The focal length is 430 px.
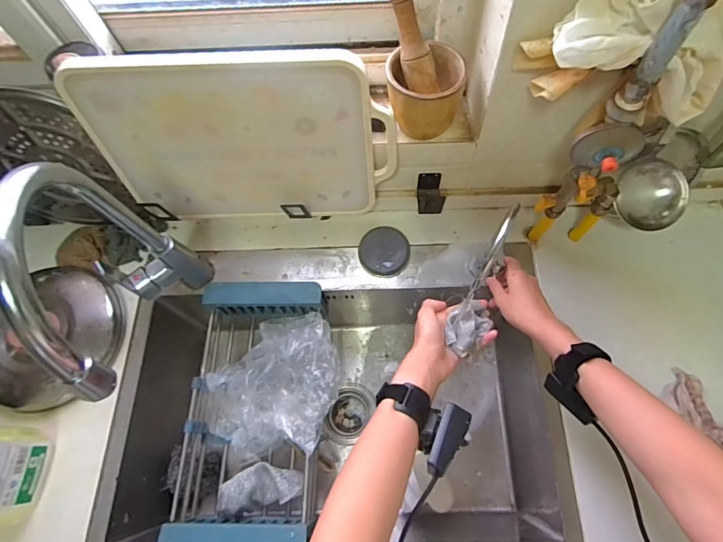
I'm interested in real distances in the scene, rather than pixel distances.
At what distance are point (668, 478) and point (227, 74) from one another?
596 mm

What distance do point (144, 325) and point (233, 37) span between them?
0.47 meters

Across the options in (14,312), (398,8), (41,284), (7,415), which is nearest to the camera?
(14,312)

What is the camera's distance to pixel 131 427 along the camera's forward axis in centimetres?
66.4

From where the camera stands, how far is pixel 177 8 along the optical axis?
2.004 ft

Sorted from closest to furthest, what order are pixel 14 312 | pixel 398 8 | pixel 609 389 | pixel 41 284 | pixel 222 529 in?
pixel 14 312
pixel 609 389
pixel 398 8
pixel 222 529
pixel 41 284

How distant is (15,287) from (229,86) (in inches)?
11.88

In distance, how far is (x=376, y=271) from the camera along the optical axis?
2.312 ft

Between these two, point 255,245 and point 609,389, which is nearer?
point 609,389

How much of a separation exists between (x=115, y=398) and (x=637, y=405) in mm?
694

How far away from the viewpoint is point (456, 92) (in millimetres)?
515

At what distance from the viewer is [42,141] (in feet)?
2.01

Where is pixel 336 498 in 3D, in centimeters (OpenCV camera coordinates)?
(-1.9, 18.2, 35.4)

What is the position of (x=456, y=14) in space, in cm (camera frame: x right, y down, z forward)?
(12.2, -32.7, 52.3)

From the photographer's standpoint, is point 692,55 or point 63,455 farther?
point 63,455

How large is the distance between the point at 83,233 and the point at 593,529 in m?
0.90

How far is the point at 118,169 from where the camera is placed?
631 millimetres

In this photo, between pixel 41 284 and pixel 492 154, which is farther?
pixel 41 284

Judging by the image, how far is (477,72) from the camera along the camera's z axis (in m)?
0.56

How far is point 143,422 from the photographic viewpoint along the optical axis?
27.26 inches

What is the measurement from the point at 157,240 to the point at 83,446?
320 mm

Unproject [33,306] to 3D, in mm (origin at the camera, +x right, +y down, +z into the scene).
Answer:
(-250, 26, 342)

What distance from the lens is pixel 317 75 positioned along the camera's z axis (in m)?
0.49
